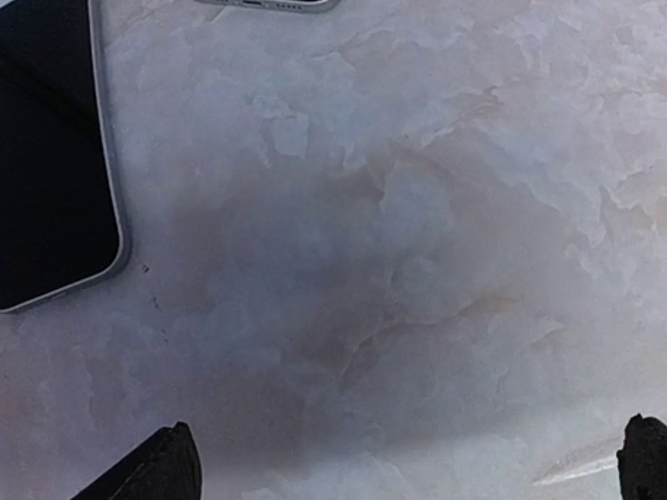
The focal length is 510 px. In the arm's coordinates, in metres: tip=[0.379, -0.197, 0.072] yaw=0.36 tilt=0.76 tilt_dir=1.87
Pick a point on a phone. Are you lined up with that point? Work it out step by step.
Phone: at (48, 231)
Spot straight below the gripper: (395, 421)
Offset right in the picture ~ -0.129 m
Offset up in the picture ~ 0.060 m
Picture right, in the arm's axes = (cos(yaw), sin(yaw)) = (cos(0.36), sin(0.36)) = (0.936, 0.352)
Picture up, in the arm's axes = (-sin(yaw), cos(yaw)) = (-0.352, 0.936)
Move = offset right * picture right + offset up * picture up = -0.129 * (0.936, 0.352) + 0.060 * (-0.352, 0.936) = (-0.142, 0.011) m
Goal = tip + move = (0.379, -0.197) + (-0.142, 0.011) = (0.237, -0.186) m
Length of the move = sqrt((-0.142)**2 + 0.011**2) = 0.142 m
Lined up (within 0.02 m)? 0.142 >= 0.02, so no
